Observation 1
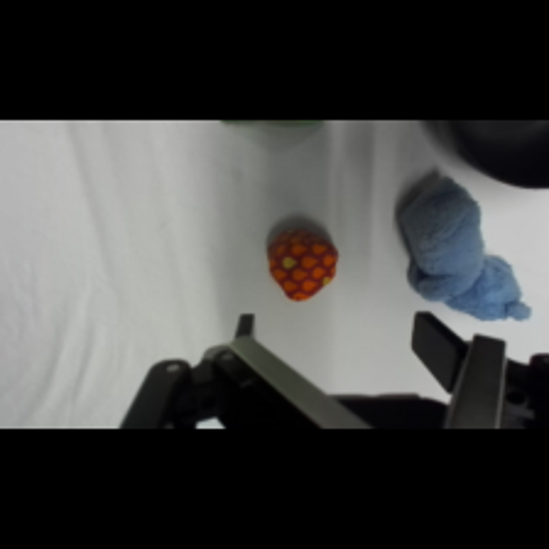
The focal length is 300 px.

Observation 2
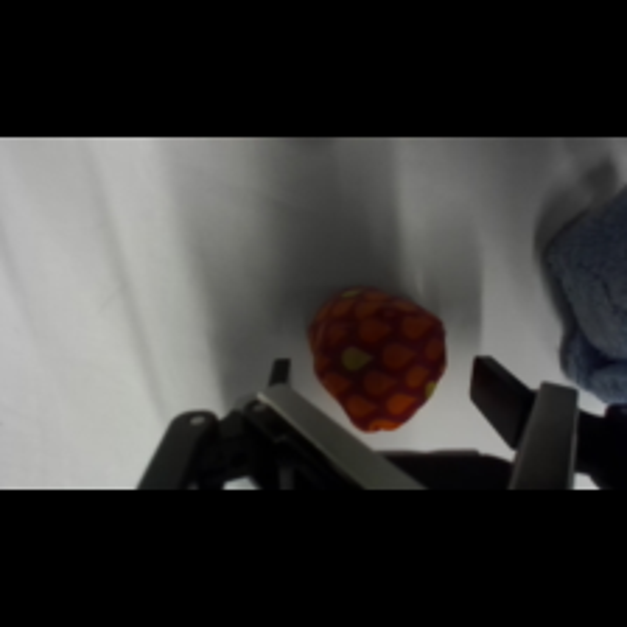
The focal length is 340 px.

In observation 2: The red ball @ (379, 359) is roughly 0.068 meters across.
